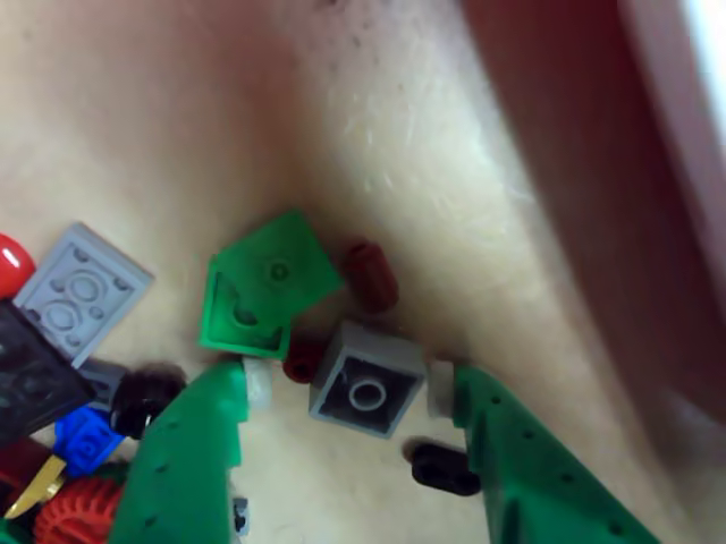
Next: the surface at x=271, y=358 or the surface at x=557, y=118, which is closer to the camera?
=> surface at x=557, y=118
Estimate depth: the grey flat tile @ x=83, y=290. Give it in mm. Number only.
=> 111
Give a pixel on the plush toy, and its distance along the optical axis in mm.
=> no plush toy in view
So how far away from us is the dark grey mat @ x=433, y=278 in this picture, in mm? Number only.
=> not in the image
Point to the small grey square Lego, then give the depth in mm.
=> x=368, y=392, 113mm
